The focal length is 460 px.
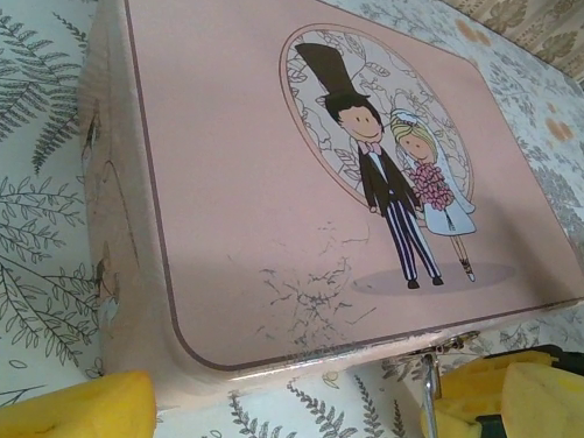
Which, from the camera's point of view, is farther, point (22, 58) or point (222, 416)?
point (22, 58)

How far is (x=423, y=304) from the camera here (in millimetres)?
167

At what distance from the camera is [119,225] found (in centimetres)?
15.4

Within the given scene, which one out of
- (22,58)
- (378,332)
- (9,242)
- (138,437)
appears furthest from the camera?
(22,58)

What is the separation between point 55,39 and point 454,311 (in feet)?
0.784

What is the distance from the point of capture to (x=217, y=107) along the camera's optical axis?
0.520 ft

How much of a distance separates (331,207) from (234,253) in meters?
0.046

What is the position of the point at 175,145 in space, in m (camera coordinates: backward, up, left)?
(-0.142, 0.023, 0.036)

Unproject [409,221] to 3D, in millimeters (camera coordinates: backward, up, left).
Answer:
(-186, -1, -49)

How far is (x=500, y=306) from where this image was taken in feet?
0.628

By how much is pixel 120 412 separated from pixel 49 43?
223 millimetres

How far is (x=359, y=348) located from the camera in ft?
0.465

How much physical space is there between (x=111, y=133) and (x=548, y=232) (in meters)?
0.230

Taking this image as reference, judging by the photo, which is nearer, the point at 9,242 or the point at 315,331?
the point at 315,331

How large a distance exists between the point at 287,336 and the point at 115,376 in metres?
0.053

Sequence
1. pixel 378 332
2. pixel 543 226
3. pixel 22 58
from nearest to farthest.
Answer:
1. pixel 378 332
2. pixel 22 58
3. pixel 543 226

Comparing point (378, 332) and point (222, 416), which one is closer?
point (378, 332)

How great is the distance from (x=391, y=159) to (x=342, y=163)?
0.032m

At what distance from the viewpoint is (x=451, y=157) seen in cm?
23.0

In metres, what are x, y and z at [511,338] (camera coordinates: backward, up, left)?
(-0.326, -0.089, -0.163)

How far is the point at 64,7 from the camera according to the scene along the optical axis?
258mm

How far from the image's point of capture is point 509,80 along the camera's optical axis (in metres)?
0.590

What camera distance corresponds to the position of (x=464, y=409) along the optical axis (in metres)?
0.196
